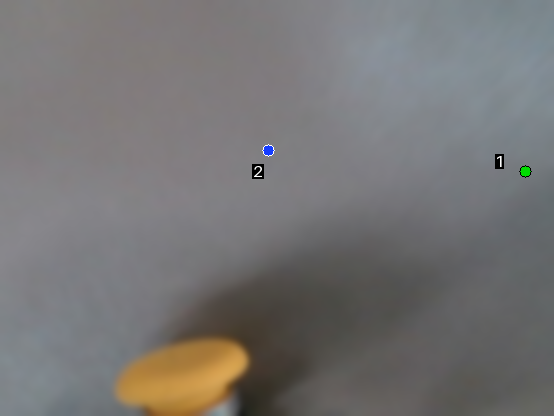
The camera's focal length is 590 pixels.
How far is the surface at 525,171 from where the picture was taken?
Approx. 17.1 centimetres.
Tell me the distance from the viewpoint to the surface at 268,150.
Approx. 18.0 centimetres.
